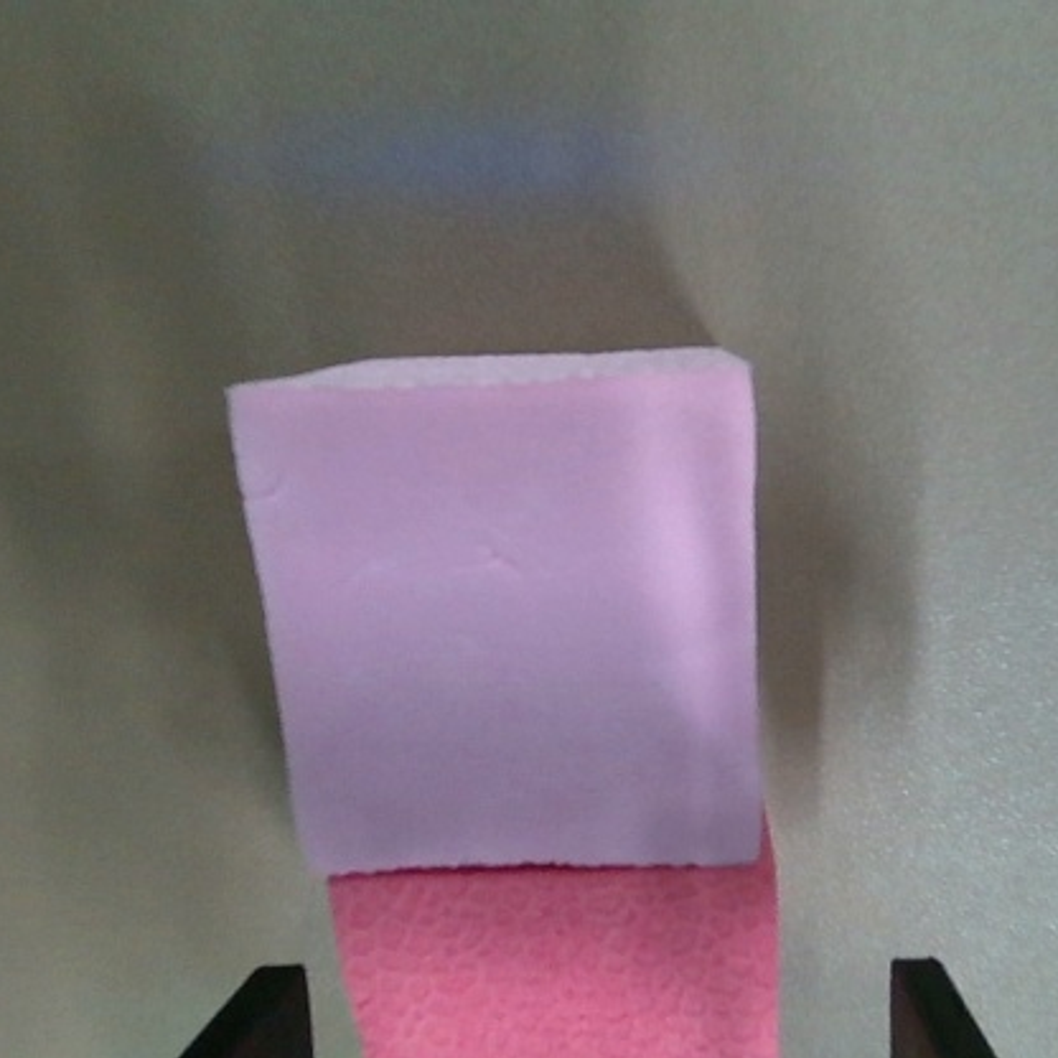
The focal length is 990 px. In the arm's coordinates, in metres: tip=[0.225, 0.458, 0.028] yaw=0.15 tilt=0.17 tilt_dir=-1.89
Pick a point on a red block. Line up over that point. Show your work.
Red block: pixel (563, 1044)
Where the gripper would land: (602, 972)
Error right in the picture: about -0.002 m
Error up in the picture: about 0.008 m (measured parallel to the ground, though from here the point appears below the landing spot)
Picture right, in the arm's axes = (cos(yaw), sin(yaw)) = (cos(0.15), sin(0.15)) = (0.989, 0.149)
Picture up, in the arm's axes = (-sin(yaw), cos(yaw)) = (-0.149, 0.989)
Move = error right * picture right + error up * picture up = -0.002 * (0.989, 0.149) + 0.008 * (-0.149, 0.989) = (-0.003, 0.008) m
Goal = tip + move = (0.225, 0.458) + (-0.003, 0.008) = (0.222, 0.466) m
Length of the move = sqrt((-0.003)^2 + 0.008^2) = 0.009 m
Lined up to begin with (within 0.02 m)? 0.009 < 0.02, so yes
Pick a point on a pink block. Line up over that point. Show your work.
Pink block: pixel (497, 614)
Where the gripper would land: (602, 972)
Error right in the picture: about -0.008 m
Error up in the picture: about 0.070 m
Picture right, in the arm's axes = (cos(yaw), sin(yaw)) = (cos(0.15), sin(0.15)) = (0.989, 0.149)
Picture up, in the arm's axes = (-sin(yaw), cos(yaw)) = (-0.149, 0.989)
Move = error right * picture right + error up * picture up = -0.008 * (0.989, 0.149) + 0.070 * (-0.149, 0.989) = (-0.018, 0.068) m
Goal = tip + move = (0.225, 0.458) + (-0.018, 0.068) = (0.207, 0.526) m
Length of the move = sqrt((-0.018)^2 + 0.068^2) = 0.070 m
Lined up to begin with (within 0.02 m)? 0.070 >= 0.02, so no
